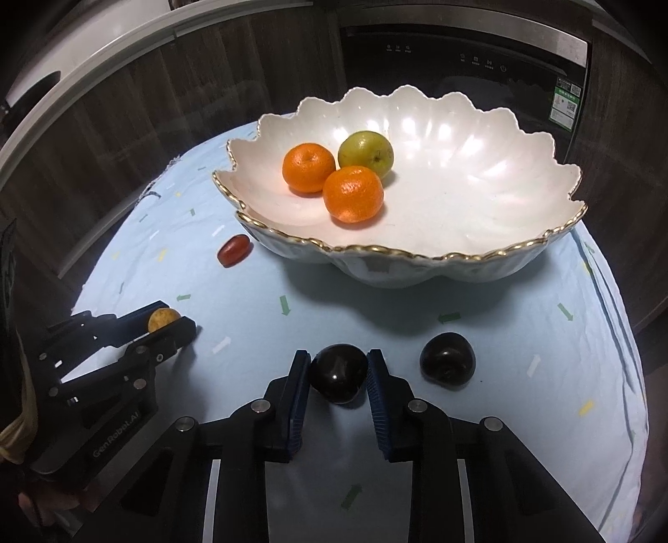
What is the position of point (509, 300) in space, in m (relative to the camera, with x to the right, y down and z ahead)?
(0.111, 0.008, 0.137)

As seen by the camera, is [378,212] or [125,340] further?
[378,212]

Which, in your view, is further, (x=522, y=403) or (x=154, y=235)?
(x=154, y=235)

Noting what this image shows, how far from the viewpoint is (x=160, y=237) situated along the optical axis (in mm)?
225

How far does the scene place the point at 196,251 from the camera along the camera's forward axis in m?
0.204

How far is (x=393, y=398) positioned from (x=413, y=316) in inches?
2.84

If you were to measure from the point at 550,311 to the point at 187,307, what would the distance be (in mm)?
260

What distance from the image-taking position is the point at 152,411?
0.078 m

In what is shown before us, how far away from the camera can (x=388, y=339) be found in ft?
0.455

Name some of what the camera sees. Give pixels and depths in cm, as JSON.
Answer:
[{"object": "green fruit", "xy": [366, 151], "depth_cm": 17.9}, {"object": "glossy dark plum", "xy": [339, 373], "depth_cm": 10.9}]

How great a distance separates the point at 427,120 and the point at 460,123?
0.040 metres

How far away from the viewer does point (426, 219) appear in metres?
0.179

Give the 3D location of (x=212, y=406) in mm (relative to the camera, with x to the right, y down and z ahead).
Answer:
(-74, 70, 127)

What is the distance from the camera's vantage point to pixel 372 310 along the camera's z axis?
151mm

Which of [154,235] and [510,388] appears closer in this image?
[510,388]

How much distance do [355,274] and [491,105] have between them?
46.8 cm

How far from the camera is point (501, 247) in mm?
137

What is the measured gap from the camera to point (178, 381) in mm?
137
